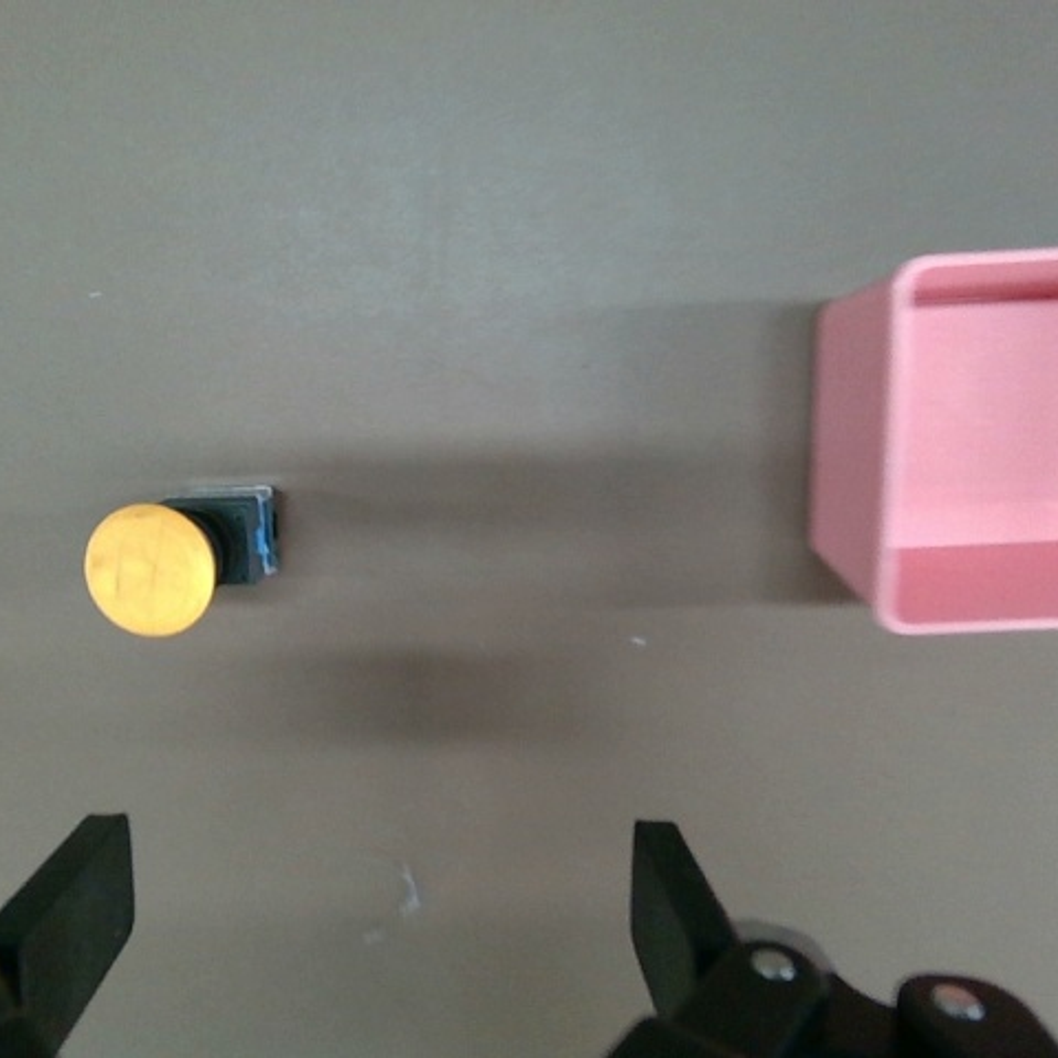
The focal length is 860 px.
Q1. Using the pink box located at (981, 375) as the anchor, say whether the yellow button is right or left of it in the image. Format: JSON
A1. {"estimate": "left"}

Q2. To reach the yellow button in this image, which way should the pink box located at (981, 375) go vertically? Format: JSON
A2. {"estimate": "down"}

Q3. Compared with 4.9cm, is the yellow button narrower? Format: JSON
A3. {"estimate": true}

